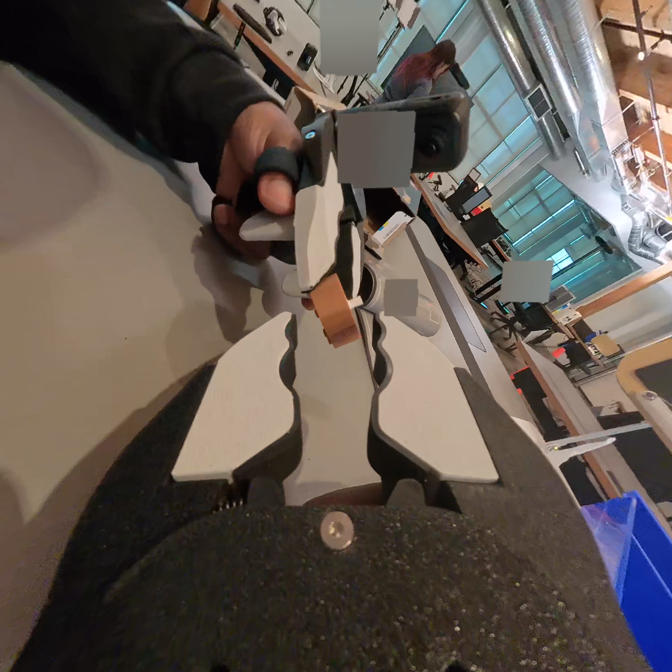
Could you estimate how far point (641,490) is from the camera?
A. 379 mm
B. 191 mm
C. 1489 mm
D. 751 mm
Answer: C
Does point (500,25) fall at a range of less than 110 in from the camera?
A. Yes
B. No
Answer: B
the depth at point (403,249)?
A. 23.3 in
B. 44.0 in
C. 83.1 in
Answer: A
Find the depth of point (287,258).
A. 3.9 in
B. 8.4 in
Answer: B
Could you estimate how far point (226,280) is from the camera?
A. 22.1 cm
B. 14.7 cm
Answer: A
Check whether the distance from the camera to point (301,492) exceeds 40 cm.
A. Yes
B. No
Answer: B
